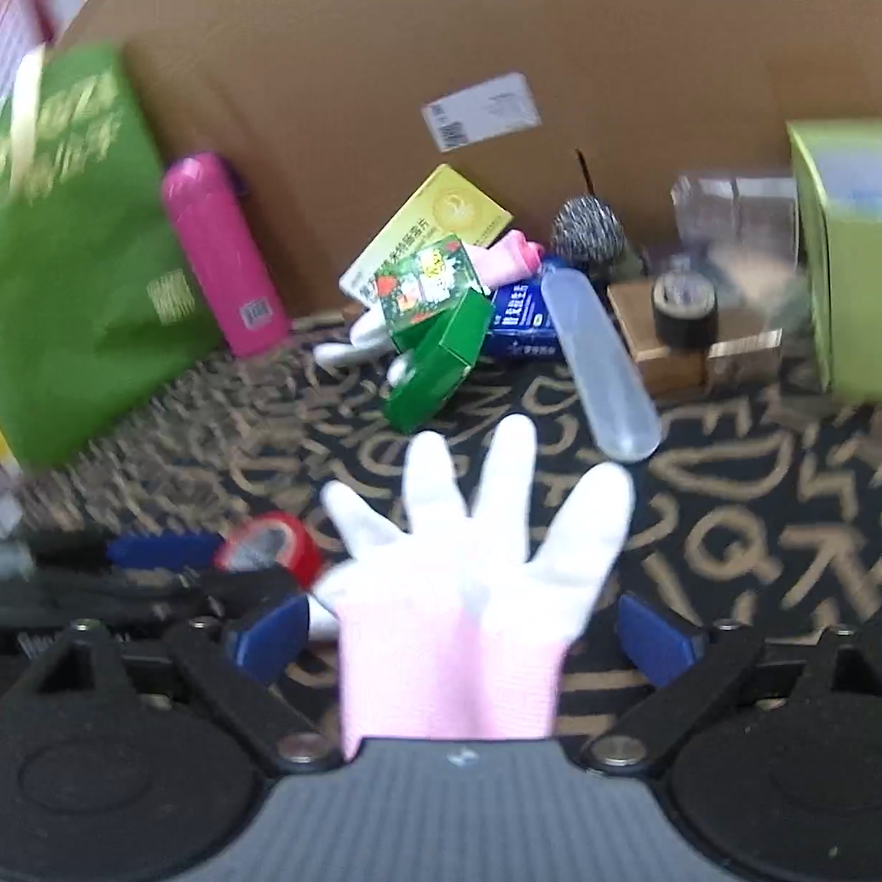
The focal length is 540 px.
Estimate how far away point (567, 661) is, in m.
0.159
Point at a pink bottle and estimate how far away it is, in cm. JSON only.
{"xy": [201, 206], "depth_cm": 40.1}
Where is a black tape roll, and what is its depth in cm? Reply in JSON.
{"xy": [685, 314], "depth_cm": 21.4}
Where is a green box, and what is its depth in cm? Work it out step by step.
Location: (425, 284)
Edge pixels: (384, 314), (474, 271)
Size in pixels = sqrt((474 - 384)^2 + (314 - 271)^2) = 100 px
Real size ≈ 6.1 cm
Depth = focal length * real size / size in pixels = 540 * 6.1 / 100 = 32.9 cm
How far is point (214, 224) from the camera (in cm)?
41.2
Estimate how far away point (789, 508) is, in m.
0.169
